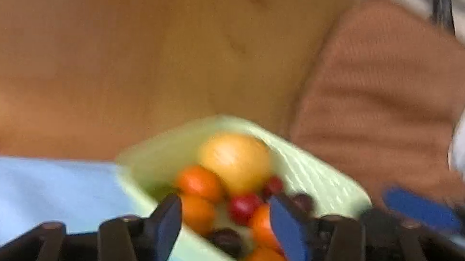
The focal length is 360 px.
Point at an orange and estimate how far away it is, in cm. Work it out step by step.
Location: (194, 179)
Edge pixels: (177, 174), (223, 190)
Span in pixels = sqrt((223 - 177)^2 + (190 - 174)^2) = 49 px
Physical span ≈ 4.1 cm
Depth = focal length * physical span / span in pixels = 360 * 4.1 / 49 = 30.1 cm
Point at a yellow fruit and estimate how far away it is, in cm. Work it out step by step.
Location: (240, 158)
Edge pixels: (214, 135), (262, 185)
Span in pixels = sqrt((262 - 214)^2 + (185 - 135)^2) = 69 px
Physical span ≈ 6.2 cm
Depth = focal length * physical span / span in pixels = 360 * 6.2 / 69 = 32.3 cm
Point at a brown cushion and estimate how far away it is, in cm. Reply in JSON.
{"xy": [391, 85], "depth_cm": 43.5}
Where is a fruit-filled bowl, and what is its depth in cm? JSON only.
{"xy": [152, 169], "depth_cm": 28.1}
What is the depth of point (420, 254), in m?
0.076
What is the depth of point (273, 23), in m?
0.351
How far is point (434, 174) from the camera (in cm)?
50.0
